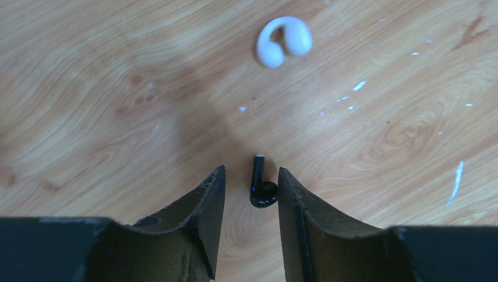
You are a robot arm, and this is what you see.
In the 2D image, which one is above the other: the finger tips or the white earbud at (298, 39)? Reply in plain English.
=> The white earbud at (298, 39) appears above the finger tips in the 2D image.
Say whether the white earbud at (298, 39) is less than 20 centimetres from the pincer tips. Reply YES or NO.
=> YES
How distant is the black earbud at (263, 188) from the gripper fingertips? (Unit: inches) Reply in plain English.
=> Right now, the black earbud at (263, 188) is 0.5 inches from the gripper tips.
